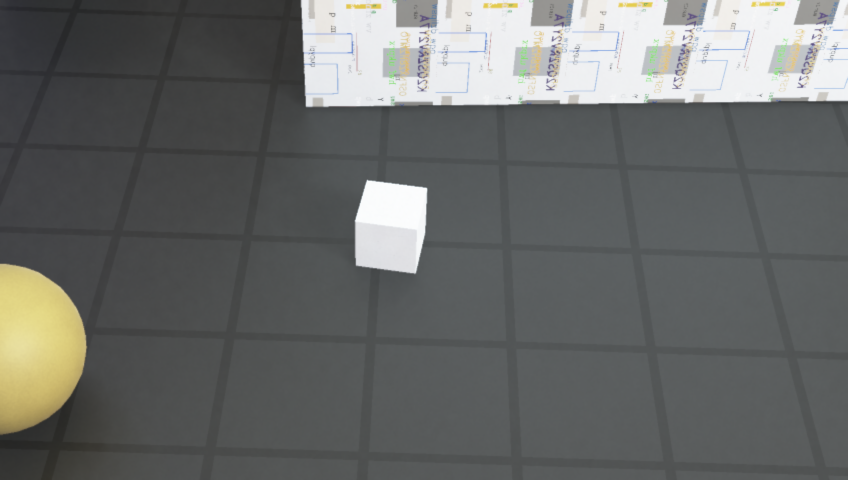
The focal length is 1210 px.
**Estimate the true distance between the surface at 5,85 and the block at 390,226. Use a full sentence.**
The segment joining the surface at 5,85 and the block at 390,226 has a length of 21.2 cm.

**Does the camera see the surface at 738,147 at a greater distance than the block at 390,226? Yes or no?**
Yes

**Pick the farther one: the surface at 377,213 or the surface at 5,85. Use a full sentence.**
Of the surface at 377,213 and the surface at 5,85, the one farther from the camera is the surface at 5,85.

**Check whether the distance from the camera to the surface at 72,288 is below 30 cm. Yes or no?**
No

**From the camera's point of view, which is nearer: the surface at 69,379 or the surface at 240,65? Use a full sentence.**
Of the surface at 69,379 and the surface at 240,65, the shallower in depth is the surface at 69,379.

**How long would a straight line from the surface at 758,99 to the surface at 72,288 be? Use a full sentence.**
Between the surface at 758,99 and the surface at 72,288, the distance is 31.7 cm.

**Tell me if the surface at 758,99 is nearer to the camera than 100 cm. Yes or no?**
Yes

